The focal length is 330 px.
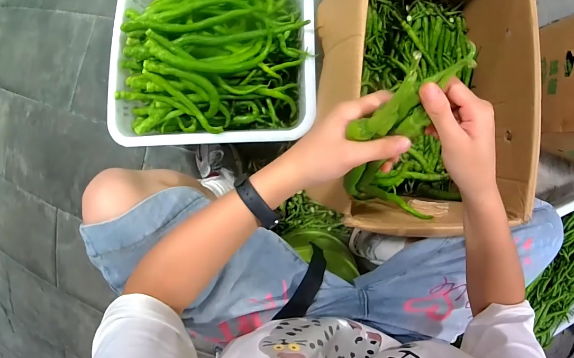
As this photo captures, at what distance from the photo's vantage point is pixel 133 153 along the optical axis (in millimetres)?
805

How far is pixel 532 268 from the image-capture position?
0.420 meters

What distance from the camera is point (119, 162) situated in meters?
0.799

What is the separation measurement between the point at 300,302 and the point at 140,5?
0.647 m

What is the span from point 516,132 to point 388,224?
306 millimetres

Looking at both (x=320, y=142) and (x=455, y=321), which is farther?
(x=455, y=321)

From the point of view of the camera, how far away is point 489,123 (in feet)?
0.758

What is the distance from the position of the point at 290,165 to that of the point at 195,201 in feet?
0.553

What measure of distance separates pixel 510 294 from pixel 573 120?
45.8cm

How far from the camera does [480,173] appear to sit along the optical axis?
0.794ft

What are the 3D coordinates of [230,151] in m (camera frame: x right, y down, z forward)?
(-0.134, -0.064, 0.767)

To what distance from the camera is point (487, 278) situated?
12.22 inches

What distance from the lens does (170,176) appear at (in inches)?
16.42

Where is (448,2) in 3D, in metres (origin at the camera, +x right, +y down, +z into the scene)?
(0.397, -0.439, 0.647)

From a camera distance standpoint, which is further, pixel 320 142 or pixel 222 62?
pixel 222 62

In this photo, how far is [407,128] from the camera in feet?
0.865

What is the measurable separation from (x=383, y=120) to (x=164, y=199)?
258 mm

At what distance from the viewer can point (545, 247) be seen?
16.32 inches

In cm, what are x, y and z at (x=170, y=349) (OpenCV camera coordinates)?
(-11.1, 15.9, 25.8)

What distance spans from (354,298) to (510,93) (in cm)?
46.7
